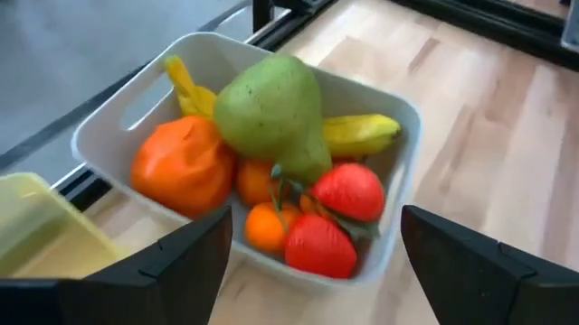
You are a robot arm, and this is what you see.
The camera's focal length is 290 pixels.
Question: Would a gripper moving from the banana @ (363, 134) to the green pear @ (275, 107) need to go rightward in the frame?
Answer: no

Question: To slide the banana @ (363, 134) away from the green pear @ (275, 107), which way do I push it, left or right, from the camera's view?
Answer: right

